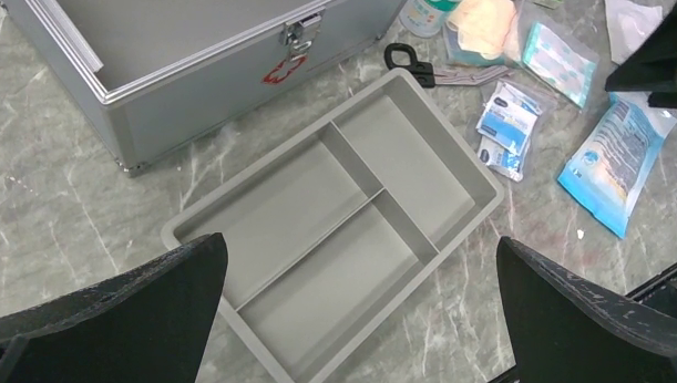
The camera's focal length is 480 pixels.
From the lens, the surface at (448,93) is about 0.452 m away.
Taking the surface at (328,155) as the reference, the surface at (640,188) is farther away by 0.090 m.
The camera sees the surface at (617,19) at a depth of 0.561 m.
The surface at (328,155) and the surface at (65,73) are 0.188 m apart.
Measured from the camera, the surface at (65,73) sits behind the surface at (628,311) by 0.225 m.
